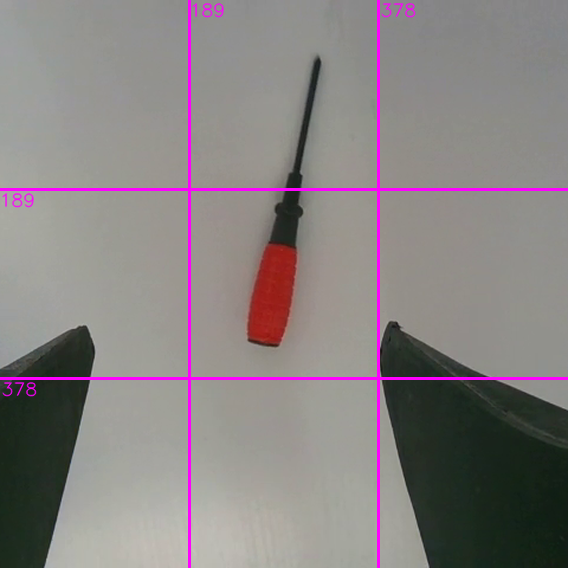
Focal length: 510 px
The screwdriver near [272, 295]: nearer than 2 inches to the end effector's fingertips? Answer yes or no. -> No
